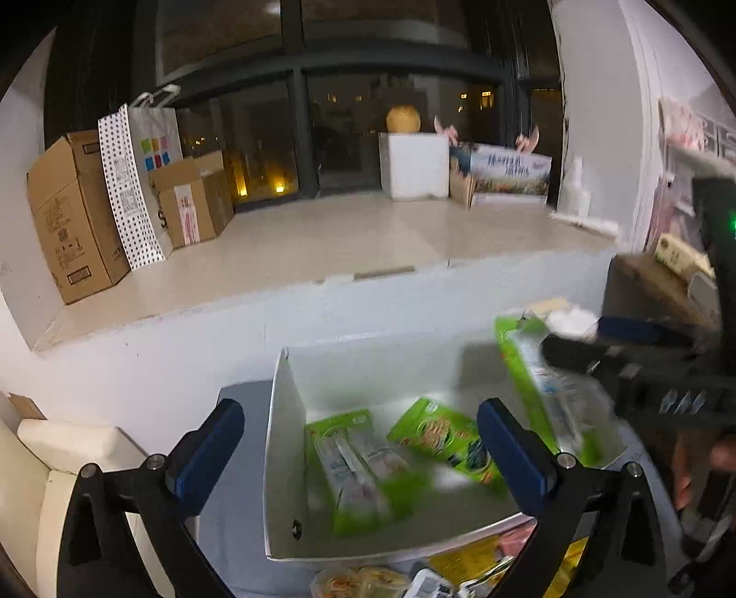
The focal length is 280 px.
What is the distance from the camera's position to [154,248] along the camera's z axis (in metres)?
0.513

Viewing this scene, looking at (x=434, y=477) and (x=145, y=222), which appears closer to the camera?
(x=434, y=477)

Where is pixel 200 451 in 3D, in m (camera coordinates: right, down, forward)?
(-0.050, 0.041, 0.070)

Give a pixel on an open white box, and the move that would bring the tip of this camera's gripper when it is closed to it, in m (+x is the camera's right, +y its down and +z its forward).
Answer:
(283,442), offset (-0.069, 0.073, 0.093)

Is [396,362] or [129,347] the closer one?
[396,362]

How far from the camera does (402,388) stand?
33.8cm

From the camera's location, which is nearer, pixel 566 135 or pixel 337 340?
pixel 337 340

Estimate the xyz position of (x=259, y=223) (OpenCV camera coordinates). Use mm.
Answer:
(-256, -236, 644)

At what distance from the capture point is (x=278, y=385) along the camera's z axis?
0.815 ft

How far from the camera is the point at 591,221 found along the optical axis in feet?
1.678

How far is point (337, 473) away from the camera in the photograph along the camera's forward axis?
0.264 m

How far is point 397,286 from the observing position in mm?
391

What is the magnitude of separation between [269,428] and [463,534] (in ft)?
0.523

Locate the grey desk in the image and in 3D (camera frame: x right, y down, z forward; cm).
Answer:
(239, 506), at (-13.7, 21.0, 24.3)

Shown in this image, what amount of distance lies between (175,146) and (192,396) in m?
0.695

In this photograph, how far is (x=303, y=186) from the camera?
780 millimetres

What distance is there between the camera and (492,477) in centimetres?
23.7

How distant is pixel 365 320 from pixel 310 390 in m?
0.138

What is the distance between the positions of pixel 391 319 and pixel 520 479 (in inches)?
14.04
